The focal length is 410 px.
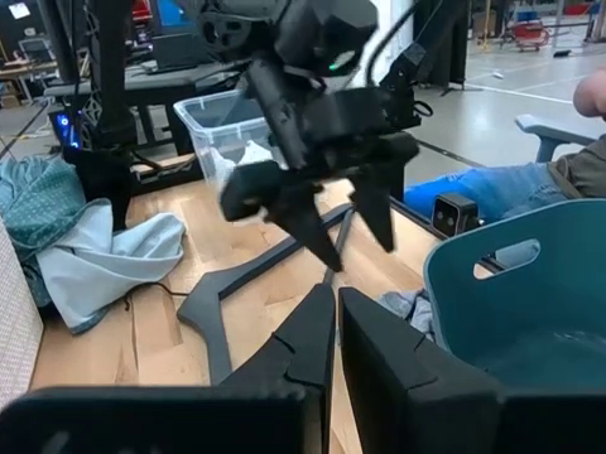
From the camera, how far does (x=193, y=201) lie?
27.72 inches

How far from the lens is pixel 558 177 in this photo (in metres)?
0.722

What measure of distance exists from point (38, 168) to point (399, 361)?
63.9cm

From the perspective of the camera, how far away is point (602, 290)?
13.11 inches

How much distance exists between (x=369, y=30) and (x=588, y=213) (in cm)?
22.3

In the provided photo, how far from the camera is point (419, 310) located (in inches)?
14.86

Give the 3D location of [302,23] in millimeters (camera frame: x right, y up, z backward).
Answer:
(-1, 157, -314)

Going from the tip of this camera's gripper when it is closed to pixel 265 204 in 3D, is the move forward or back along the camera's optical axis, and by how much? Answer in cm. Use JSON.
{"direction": "forward", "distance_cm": 21.6}

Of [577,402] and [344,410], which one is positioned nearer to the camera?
[577,402]

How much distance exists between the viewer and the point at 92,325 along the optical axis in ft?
1.440

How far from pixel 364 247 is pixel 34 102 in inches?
193.87

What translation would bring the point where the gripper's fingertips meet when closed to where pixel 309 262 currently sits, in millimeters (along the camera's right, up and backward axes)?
(0, -24, -393)

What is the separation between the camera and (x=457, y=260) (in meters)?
0.303

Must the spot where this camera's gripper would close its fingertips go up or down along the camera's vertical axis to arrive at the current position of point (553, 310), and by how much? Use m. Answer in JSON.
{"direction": "down", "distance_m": 0.053}

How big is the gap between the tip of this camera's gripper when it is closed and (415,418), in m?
0.055

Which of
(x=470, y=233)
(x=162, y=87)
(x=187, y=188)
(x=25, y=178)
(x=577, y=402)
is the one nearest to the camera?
(x=577, y=402)

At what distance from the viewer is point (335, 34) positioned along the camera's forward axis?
308 millimetres

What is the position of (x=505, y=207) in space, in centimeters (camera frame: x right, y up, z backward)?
(38.5, 3.7, -78.0)

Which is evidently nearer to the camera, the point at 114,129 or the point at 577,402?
the point at 577,402

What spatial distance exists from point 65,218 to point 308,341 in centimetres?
46.1

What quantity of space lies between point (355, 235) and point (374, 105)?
246 mm

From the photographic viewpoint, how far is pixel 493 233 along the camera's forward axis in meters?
0.308

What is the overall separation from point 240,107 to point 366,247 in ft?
1.181

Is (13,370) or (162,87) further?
(162,87)

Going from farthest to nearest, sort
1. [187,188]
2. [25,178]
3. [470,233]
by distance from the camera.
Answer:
[187,188], [25,178], [470,233]

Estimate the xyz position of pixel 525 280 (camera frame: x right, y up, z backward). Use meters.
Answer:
(0.185, -0.045, -0.339)

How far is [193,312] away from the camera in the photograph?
1.415ft
